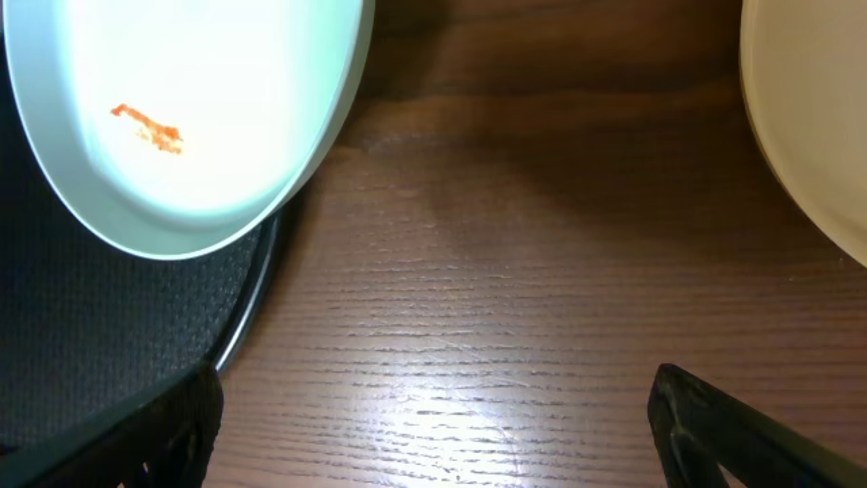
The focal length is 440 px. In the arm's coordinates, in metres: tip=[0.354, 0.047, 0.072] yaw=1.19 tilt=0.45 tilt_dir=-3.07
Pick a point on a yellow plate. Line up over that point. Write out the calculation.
Yellow plate: pixel (813, 124)
Going straight down, the gripper lands at: (473, 324)
Error right in the picture ≈ 0.115 m
Error up in the picture ≈ 0.074 m
Picture right, in the arm's axes = (cos(yaw), sin(yaw)) = (cos(1.19), sin(1.19)) = (0.372, 0.928)
Picture up, in the arm's axes = (-sin(yaw), cos(yaw)) = (-0.928, 0.372)
Move = error right × picture right + error up × picture up = 0.115 × (0.372, 0.928) + 0.074 × (-0.928, 0.372) = (-0.026, 0.134) m
Target = tip + move = (0.354, 0.047) + (-0.026, 0.134) = (0.328, 0.181) m
Length of the move = √((-0.026)² + 0.134²) = 0.136 m
Lined up to begin with (within 0.02 m)? 0.136 ≥ 0.02, so no
